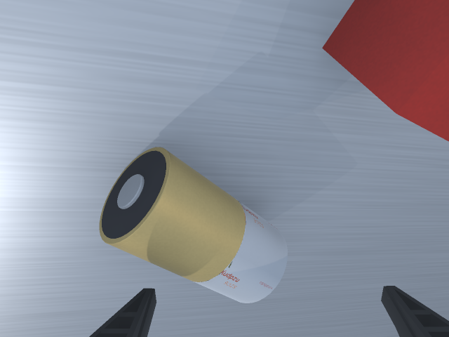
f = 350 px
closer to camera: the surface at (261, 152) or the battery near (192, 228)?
The battery near (192, 228).

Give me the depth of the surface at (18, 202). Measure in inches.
Maybe 4.7 in.

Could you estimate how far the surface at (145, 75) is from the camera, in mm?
Close to 101 mm.

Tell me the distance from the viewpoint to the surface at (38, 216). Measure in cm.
About 12.6 cm.

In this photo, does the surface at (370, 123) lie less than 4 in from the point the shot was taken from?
no

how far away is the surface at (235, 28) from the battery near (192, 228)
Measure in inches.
My estimate is 2.3 in.

